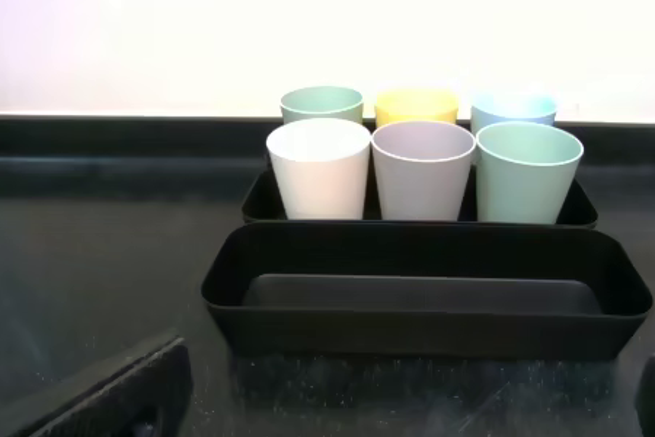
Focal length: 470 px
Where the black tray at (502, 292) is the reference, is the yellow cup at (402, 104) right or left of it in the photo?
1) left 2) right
1
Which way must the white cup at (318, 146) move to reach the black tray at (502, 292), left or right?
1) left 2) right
2
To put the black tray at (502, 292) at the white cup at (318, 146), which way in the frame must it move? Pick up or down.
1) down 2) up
2
